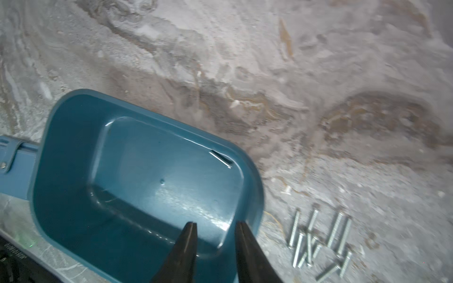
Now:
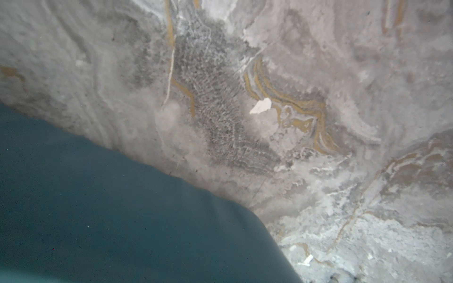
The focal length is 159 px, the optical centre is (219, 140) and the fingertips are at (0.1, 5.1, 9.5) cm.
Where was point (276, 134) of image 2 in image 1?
[244, 114]
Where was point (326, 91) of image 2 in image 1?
[264, 91]
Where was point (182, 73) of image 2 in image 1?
[202, 99]
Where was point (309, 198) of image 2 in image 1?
[273, 146]
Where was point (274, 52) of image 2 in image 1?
[235, 82]
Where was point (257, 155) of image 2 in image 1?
[237, 125]
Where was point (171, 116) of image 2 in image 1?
[199, 115]
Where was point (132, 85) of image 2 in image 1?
[186, 106]
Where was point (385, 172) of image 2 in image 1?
[321, 125]
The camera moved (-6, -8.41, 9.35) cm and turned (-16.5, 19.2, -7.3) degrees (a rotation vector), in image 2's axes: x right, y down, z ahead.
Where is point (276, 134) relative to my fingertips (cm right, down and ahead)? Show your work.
Same point in image 1: (244, 114)
Lens distortion: small
Without the rotation = (244, 114) rotated by (16.5, -19.2, 7.3) degrees = (196, 63)
Shift in x = 196 - 276 = -80 px
Pixels from centre = 196 - 219 = -23 px
Depth = (focal length * move right - pixels from centre * move ahead) / shift = (159 * (-6) - (-23) * 9.35) / (-80) = (-954 - (-215.05)) / (-80) = -738.95 / (-80) = 9.2 cm
Right of the camera = (x - centre x) * depth / focal length = (276 - 219) * 9.2 / 159 = 3.3 cm
Down from the camera = (y - centre y) * depth / focal length = (134 - 140) * 9.2 / 159 = -0.3 cm
From the fingertips = (right, down, depth) - fingertips = (3.3, -0.3, 9.2) - (0.1, 5.1, 9.5) = (3.2, -5.4, -0.3) cm
Would the fingertips close on that exact spot? no
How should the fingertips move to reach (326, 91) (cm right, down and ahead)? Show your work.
Same point in image 1: (264, 91)
Lens distortion: small
Without the rotation = (264, 91) rotated by (16.5, -19.2, 7.3) degrees = (221, 42)
Shift in x = 221 - 326 = -105 px
Pixels from centre = 221 - 219 = 2 px
Depth = (focal length * move right - pixels from centre * move ahead) / shift = (159 * (-6) - 2 * 9.35) / (-105) = (-954 - 18.7) / (-105) = -972.7 / (-105) = 9.3 cm
Right of the camera ~ 6.3 cm
Down from the camera ~ -2.7 cm
From the fingertips = (right, down, depth) - fingertips = (6.3, -2.7, 9.3) - (0.1, 5.1, 9.5) = (6.2, -7.8, -0.2) cm
Would the fingertips close on that exact spot? no
